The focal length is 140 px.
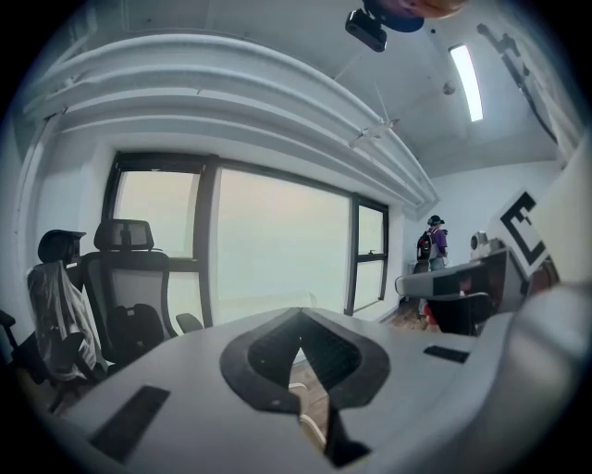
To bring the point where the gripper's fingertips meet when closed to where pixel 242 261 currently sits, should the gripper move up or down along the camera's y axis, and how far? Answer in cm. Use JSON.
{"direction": "down", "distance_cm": 16.7}

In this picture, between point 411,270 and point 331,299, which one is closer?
point 331,299

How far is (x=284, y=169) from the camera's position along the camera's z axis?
51.73 inches

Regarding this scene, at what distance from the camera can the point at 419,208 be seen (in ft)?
8.09

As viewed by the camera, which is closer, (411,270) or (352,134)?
(352,134)

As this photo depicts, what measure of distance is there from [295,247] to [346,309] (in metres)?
1.19

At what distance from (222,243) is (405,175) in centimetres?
229.9

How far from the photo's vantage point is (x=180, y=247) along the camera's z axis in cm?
93.3

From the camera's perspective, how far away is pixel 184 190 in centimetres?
93.7

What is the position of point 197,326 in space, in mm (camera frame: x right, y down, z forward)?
(-425, 380, 456)

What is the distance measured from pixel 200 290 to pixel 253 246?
0.59 m

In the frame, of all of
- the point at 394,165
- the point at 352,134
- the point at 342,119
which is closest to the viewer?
the point at 342,119

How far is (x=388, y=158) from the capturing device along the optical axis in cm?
122.8

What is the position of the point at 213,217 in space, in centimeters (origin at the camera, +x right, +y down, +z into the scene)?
(-70.7, -16.7, 105.6)

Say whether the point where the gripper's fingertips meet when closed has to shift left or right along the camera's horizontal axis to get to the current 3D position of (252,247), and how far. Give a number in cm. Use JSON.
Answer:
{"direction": "left", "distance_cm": 41.8}

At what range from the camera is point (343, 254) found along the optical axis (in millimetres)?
1776

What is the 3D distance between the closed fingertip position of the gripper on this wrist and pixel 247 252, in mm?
1198

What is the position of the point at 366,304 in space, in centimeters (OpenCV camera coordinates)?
(114.2, 111.3, 204.2)

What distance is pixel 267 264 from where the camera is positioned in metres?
1.30

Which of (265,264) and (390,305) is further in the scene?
(390,305)

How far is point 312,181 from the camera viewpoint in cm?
150.7

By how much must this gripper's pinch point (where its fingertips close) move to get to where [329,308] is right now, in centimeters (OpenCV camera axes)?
(40.5, 87.4, 154.9)

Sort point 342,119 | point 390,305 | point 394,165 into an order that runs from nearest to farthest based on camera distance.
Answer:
1. point 342,119
2. point 394,165
3. point 390,305

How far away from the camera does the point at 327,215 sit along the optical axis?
166.0cm

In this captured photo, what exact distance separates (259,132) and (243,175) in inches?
16.45

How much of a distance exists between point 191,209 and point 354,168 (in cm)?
168.9

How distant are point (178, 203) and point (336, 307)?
6.855 ft
